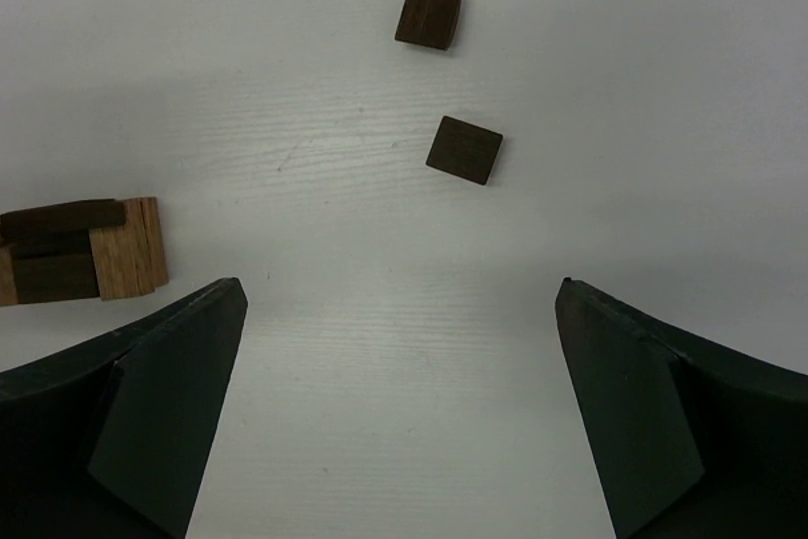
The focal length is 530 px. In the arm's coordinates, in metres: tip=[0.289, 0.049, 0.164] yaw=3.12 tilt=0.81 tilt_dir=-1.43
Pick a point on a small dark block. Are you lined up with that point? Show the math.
Small dark block: pixel (464, 148)
Going straight down, the gripper lands at: (449, 235)
Error right in the image ≈ 0.010 m
Error up in the image ≈ 0.050 m
Image right, in the arm's axes = (cos(yaw), sin(yaw)) = (cos(3.12), sin(3.12)) = (-1.000, 0.022)
Image up, in the arm's axes = (-sin(yaw), cos(yaw)) = (-0.022, -1.000)
Move = error right × image right + error up × image up = 0.010 × (-1.000, 0.022) + 0.050 × (-0.022, -1.000) = (-0.011, -0.050) m
New position = tip + move = (0.289, 0.049) + (-0.011, -0.050) = (0.278, -0.001) m
Length of the move = √((-0.011)² + (-0.050)²) = 0.051 m
Lined up (within 0.02 m)? 0.051 ≥ 0.02, so no
